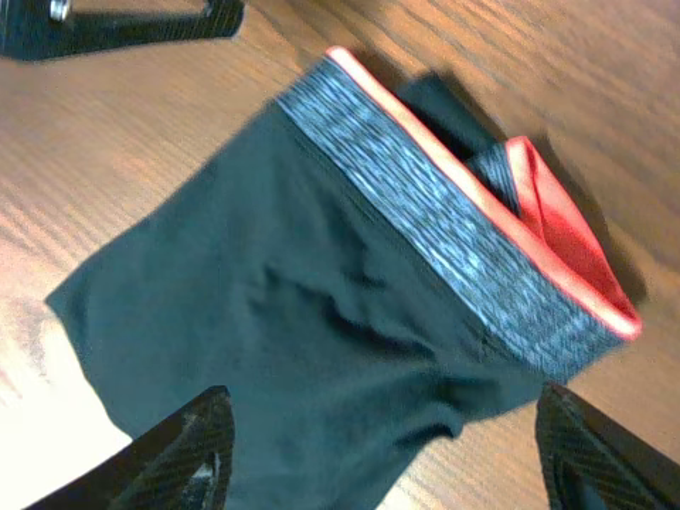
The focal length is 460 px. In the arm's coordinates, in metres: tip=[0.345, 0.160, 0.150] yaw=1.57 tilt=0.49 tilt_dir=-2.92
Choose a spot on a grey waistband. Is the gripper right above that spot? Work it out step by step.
Grey waistband: at (553, 335)
Going straight down, the gripper lands at: (413, 336)
Error right in the picture ≈ 0.063 m
Error up in the picture ≈ 0.004 m
Picture right, in the arm's axes = (cos(yaw), sin(yaw)) = (cos(1.57), sin(1.57)) = (0.001, 1.000)
Picture up, in the arm's axes = (-sin(yaw), cos(yaw)) = (-1.000, 0.001)
Move = error right · picture right + error up · picture up = 0.063 · (0.001, 1.000) + 0.004 · (-1.000, 0.001) = (-0.004, 0.063) m
Target = tip + move = (0.345, 0.160) + (-0.004, 0.063) = (0.341, 0.223) m
Length of the move = √((-0.004)² + 0.063²) = 0.063 m
Lined up (within 0.02 m)? 0.063 ≥ 0.02, so no
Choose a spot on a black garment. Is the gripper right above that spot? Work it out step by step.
Black garment: at (318, 285)
Going straight down, the gripper lands at: (413, 336)
Error right in the picture ≈ -0.052 m
Error up in the picture ≈ 0.025 m
Picture right, in the arm's axes = (cos(yaw), sin(yaw)) = (cos(1.57), sin(1.57)) = (0.001, 1.000)
Picture up, in the arm's axes = (-sin(yaw), cos(yaw)) = (-1.000, 0.001)
Move = error right · picture right + error up · picture up = -0.052 · (0.001, 1.000) + 0.025 · (-1.000, 0.001) = (-0.025, -0.052) m
Target = tip + move = (0.345, 0.160) + (-0.025, -0.052) = (0.320, 0.108) m
Length of the move = √((-0.025)² + (-0.052)²) = 0.058 m
Lined up (within 0.02 m)? 0.058 ≥ 0.02, so no
